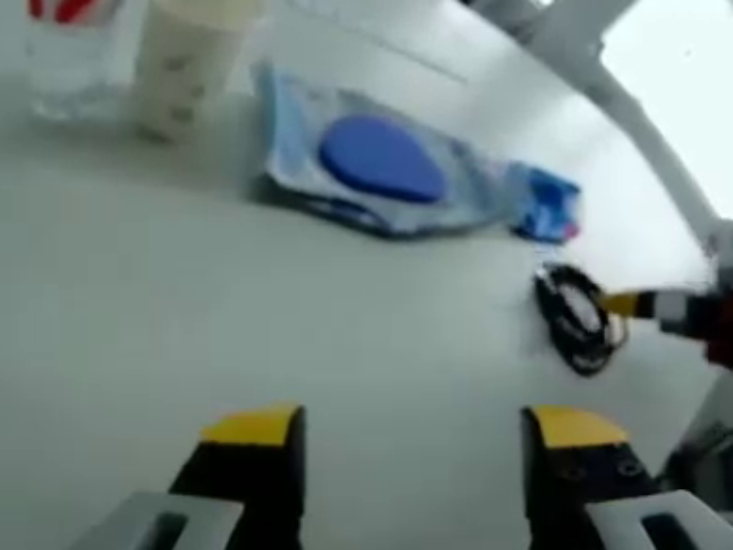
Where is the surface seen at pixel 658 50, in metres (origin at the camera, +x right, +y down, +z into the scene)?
(1.858, -1.431, 1.771)

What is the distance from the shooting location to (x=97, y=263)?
0.149 m

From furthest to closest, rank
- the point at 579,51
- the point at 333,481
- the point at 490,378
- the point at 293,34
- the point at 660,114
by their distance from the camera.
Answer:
the point at 660,114 > the point at 579,51 > the point at 293,34 > the point at 490,378 > the point at 333,481

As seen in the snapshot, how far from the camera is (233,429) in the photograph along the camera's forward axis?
0.312 ft

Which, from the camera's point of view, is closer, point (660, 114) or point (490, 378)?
point (490, 378)

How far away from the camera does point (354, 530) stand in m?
0.149

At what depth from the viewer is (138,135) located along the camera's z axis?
7.51 inches

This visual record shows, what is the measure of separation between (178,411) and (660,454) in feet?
1.404

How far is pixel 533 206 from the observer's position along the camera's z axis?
0.371 meters

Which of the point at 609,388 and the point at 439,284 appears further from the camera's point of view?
the point at 609,388

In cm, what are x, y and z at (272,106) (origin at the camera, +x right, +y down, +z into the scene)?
(-5.9, -10.0, 22.4)

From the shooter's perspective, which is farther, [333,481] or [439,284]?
[439,284]

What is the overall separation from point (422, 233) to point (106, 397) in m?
0.222

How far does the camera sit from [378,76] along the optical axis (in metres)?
0.383

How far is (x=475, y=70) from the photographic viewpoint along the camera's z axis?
594mm

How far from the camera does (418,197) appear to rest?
281mm

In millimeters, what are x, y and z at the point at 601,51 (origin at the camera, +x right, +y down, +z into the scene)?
(1044, -996, 1374)

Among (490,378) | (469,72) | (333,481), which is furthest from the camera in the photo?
(469,72)

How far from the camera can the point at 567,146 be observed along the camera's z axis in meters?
0.670

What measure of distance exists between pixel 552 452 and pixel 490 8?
251.8cm

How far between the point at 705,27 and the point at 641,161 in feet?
4.659

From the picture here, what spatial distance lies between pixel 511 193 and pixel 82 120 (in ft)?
1.074

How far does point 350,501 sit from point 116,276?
0.139 metres
